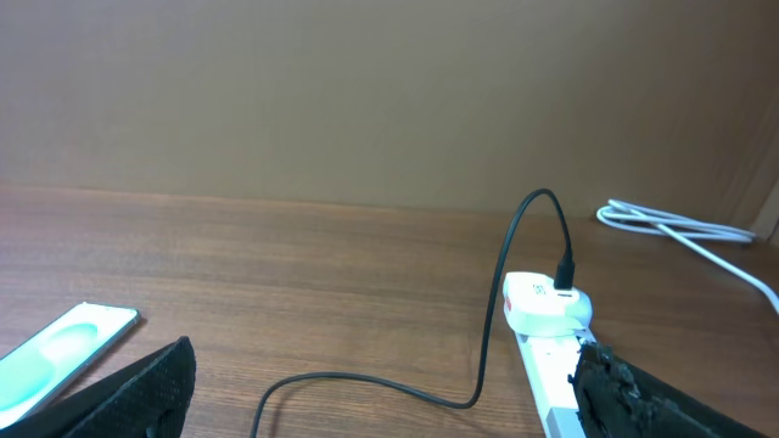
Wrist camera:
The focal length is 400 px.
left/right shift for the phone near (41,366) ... 0.274 m to the left
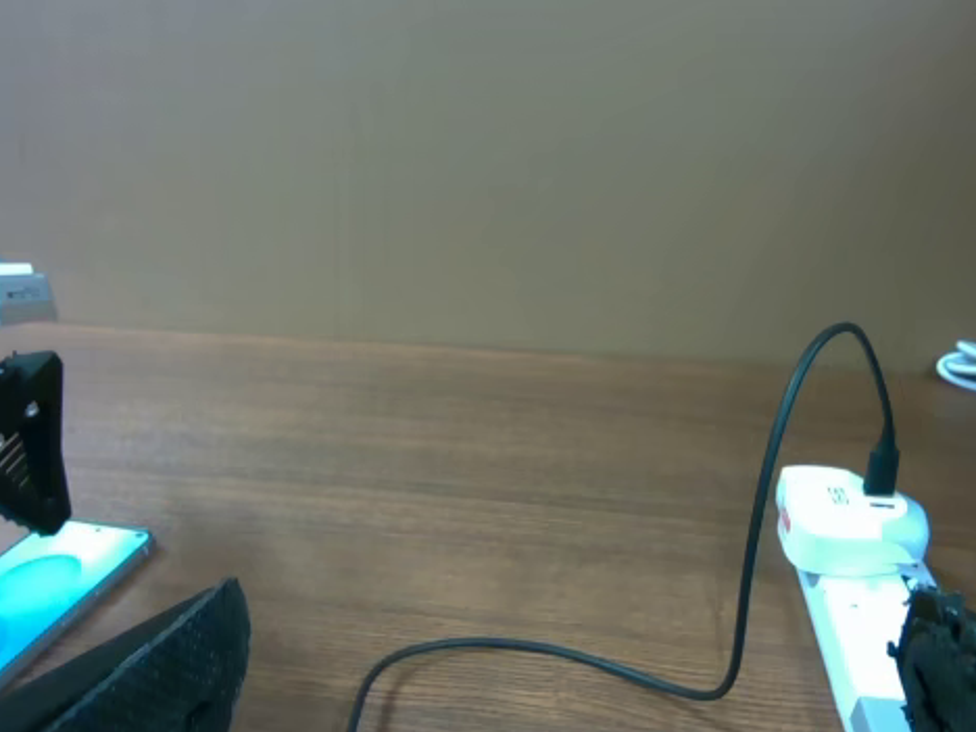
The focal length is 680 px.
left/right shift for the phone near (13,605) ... 0.273 m to the left
